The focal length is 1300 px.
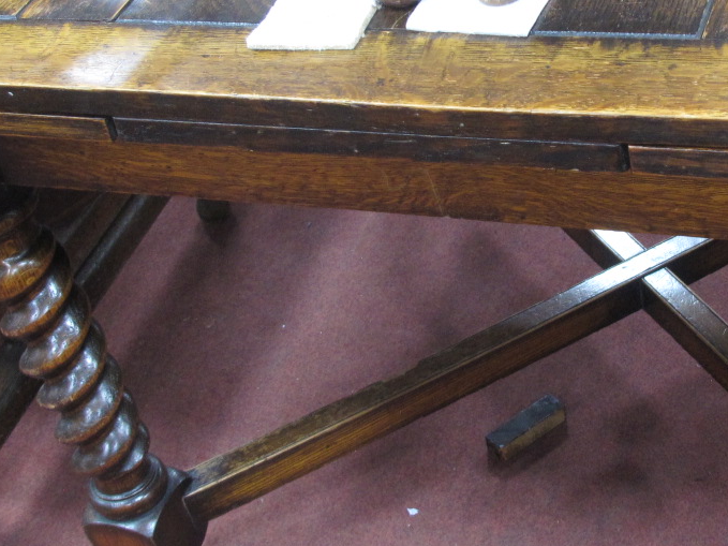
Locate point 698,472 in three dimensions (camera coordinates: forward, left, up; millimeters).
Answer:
(1551, -405, -244)

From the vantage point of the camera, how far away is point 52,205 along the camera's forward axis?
58.8 inches

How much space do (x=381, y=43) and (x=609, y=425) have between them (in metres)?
0.80

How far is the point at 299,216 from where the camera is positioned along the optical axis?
217cm

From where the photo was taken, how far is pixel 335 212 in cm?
217

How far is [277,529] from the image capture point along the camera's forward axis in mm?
1628

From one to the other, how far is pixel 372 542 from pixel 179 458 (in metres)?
0.33

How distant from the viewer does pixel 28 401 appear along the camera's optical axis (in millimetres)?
1797

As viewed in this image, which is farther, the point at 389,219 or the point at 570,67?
the point at 389,219

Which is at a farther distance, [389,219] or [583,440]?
[389,219]

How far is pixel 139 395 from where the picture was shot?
1.89 m

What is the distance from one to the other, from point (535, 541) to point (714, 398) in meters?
0.32

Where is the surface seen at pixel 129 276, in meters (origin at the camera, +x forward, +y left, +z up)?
(2.13, 0.36, 0.00)

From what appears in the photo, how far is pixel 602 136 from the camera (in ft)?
2.89

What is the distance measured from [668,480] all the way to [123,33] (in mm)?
852

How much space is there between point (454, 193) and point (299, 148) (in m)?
0.13

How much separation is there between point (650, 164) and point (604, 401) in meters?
0.85

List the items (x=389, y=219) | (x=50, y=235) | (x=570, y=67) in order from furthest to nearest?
(x=389, y=219), (x=50, y=235), (x=570, y=67)

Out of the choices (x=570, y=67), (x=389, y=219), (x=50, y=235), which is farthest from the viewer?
(x=389, y=219)

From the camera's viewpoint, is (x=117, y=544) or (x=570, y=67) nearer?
(x=570, y=67)

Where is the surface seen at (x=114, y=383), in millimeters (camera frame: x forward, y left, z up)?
(1378, 249, -111)

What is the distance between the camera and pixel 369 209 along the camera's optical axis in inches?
42.7

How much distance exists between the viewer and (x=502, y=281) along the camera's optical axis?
6.33ft
